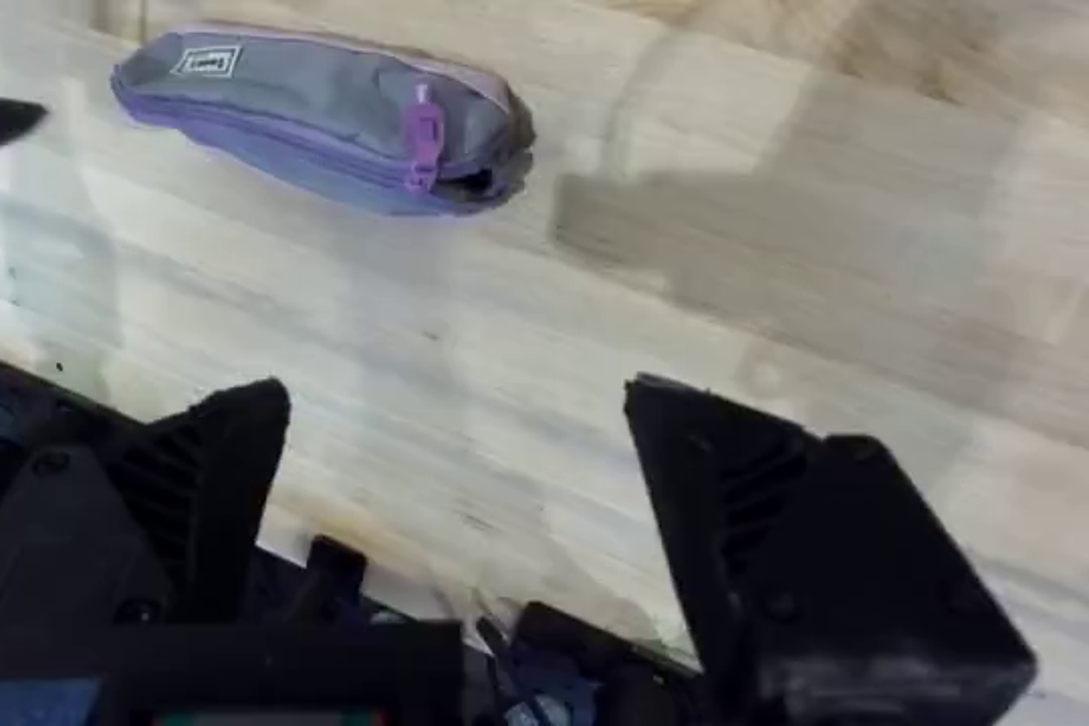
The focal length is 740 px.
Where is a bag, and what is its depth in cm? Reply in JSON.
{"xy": [321, 111], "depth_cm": 35.6}
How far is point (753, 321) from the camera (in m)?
0.407
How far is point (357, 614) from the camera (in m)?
0.584
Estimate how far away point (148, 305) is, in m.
0.549
